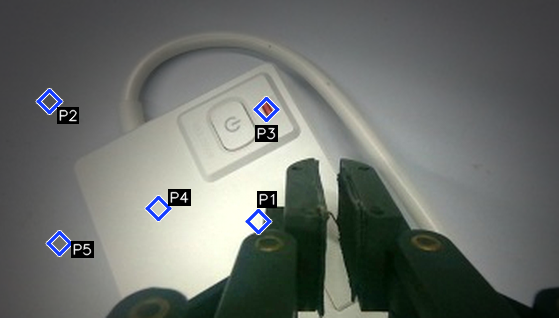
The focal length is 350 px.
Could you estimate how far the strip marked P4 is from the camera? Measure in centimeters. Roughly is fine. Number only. 12
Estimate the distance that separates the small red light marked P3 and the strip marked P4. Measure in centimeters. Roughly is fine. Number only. 5
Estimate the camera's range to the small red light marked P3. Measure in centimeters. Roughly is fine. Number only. 13
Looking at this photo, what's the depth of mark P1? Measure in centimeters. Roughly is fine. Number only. 12
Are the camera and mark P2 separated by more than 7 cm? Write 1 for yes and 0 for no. 1
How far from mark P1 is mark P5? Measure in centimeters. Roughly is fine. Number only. 9
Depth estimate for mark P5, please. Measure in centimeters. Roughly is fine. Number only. 15
